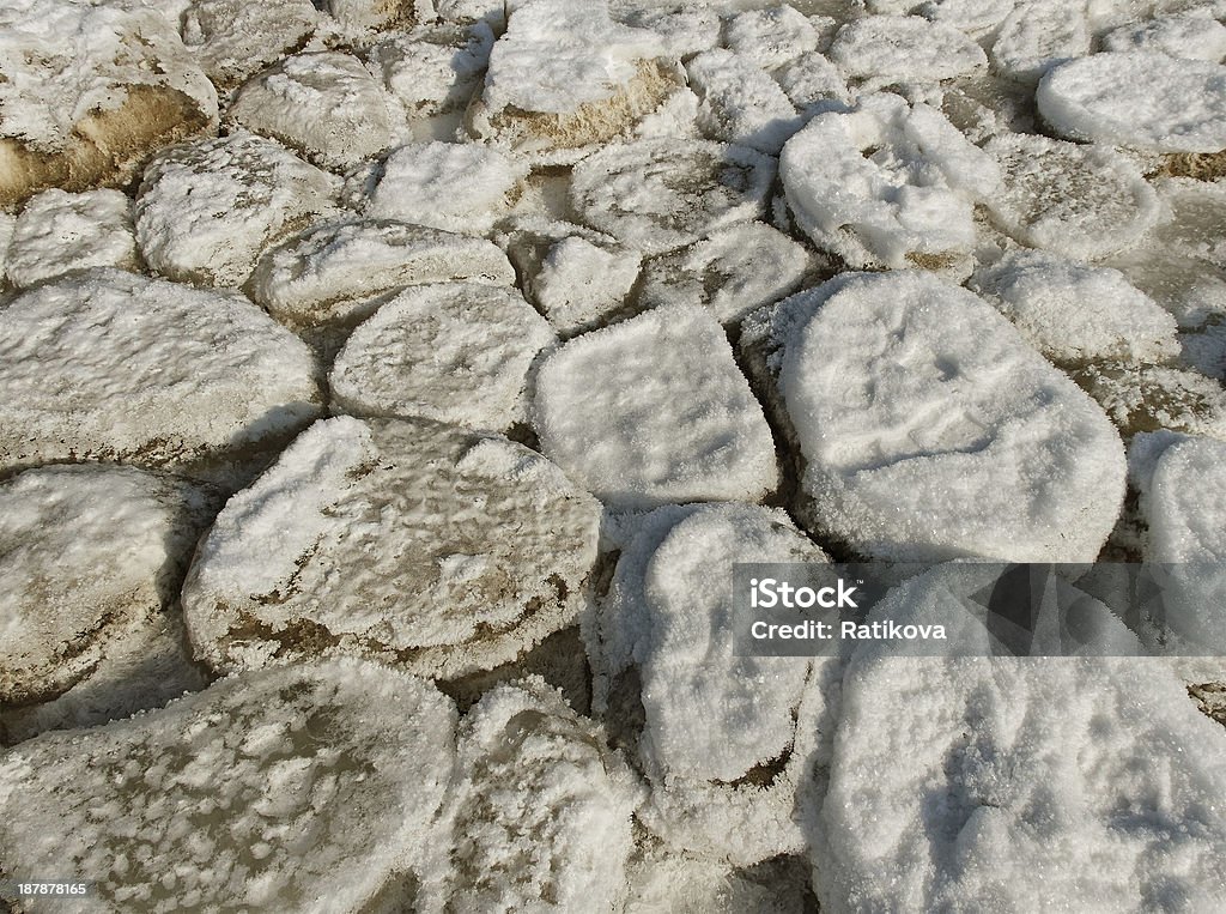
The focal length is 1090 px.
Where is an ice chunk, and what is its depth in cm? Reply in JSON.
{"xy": [393, 552], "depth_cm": 185.1}
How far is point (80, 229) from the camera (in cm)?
248.5
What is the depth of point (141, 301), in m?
2.266
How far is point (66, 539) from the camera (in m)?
1.883
